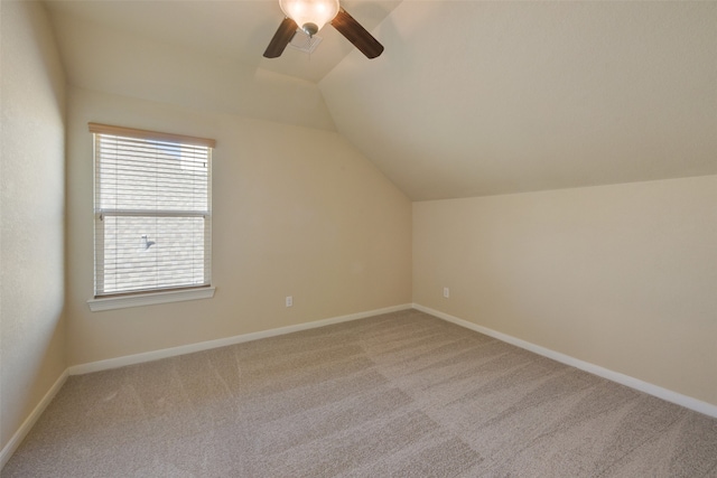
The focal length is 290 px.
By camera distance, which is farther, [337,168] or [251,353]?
[337,168]

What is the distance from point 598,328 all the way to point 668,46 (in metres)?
2.02

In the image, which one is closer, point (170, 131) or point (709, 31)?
point (709, 31)

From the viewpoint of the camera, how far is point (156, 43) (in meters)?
2.23

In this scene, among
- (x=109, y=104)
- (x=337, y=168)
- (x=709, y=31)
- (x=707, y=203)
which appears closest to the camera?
(x=709, y=31)

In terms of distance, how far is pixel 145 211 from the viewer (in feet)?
8.34

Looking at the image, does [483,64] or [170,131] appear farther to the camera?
[170,131]

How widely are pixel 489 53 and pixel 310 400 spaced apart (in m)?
2.64

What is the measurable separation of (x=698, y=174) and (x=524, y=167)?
1046mm

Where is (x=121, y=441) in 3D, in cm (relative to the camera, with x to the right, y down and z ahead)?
(-135, 115, 166)

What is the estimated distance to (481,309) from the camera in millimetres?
3367

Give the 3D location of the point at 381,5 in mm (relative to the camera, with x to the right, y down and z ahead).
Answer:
(148, -1506, 1880)

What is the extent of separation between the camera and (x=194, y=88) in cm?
260

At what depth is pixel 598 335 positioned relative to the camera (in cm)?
243

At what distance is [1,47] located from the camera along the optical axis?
1.42m

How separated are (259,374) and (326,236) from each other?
1663 millimetres

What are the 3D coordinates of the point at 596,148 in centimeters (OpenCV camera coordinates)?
(172, -66, 211)

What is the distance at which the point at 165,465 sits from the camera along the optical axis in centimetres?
150

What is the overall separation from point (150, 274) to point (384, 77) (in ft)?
8.75

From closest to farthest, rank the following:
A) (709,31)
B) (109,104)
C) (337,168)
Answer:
(709,31)
(109,104)
(337,168)

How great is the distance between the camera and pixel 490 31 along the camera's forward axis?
1779 millimetres

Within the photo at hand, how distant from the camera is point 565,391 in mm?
2176

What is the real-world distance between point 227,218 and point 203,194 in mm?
317
